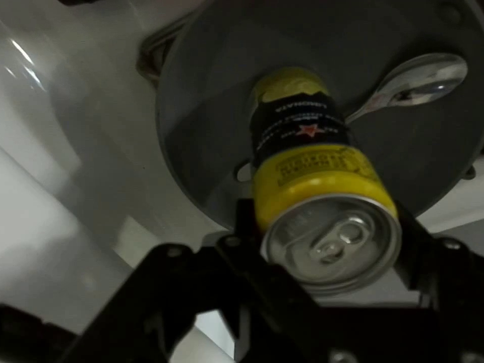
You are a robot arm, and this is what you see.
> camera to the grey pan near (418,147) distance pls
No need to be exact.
Approximately 27 cm.
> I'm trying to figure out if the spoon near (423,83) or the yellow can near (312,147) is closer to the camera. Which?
Pretty sure it's the yellow can.
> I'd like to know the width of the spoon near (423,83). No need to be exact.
The spoon near (423,83): about 3 cm.
